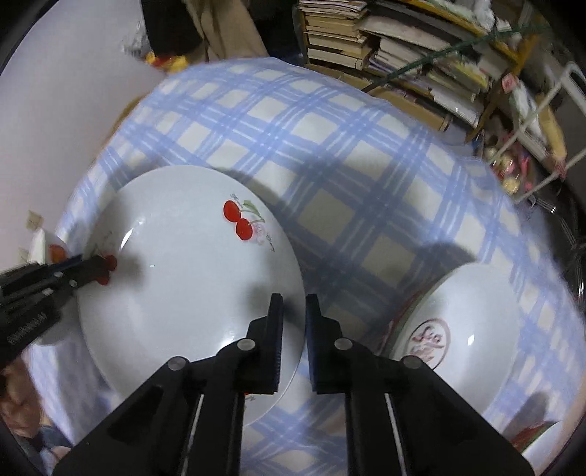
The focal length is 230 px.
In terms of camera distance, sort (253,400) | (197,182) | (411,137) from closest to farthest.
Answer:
1. (253,400)
2. (197,182)
3. (411,137)

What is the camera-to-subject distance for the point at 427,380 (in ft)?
0.175

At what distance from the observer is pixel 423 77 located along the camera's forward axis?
1.619 ft

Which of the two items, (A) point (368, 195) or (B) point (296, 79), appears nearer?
(A) point (368, 195)

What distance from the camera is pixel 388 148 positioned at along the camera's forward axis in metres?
0.157

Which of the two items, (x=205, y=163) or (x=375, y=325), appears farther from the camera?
(x=205, y=163)

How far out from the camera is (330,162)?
0.157 m

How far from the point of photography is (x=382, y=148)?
0.157 metres

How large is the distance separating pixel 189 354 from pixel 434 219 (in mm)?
200

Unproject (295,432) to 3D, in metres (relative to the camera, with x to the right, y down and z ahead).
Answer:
(0.002, 0.131, 0.116)

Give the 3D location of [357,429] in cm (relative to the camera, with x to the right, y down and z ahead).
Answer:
(1.6, 4.6, 4.0)

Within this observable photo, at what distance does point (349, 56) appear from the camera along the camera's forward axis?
53.7 cm

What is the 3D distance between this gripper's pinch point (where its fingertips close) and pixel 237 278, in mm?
41

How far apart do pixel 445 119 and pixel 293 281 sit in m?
0.817

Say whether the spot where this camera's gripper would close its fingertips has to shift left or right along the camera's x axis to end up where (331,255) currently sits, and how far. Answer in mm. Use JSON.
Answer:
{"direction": "right", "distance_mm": 24}

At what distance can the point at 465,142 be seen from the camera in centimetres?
57.6

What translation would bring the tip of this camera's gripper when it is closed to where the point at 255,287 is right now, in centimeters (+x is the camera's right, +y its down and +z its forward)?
(-2.4, -1.0, 0.7)

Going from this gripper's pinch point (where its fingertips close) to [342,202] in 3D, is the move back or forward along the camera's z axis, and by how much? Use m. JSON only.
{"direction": "forward", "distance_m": 0.020}

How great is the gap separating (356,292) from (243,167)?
0.124 metres

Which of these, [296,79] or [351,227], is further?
[296,79]

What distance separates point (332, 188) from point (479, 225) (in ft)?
0.406

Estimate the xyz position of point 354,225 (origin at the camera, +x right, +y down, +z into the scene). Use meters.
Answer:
(0.041, -0.012, 0.145)

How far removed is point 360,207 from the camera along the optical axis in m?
0.147

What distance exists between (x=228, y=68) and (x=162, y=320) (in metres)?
0.291

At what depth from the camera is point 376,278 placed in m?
0.134

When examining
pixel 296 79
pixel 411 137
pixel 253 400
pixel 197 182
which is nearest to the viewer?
pixel 253 400
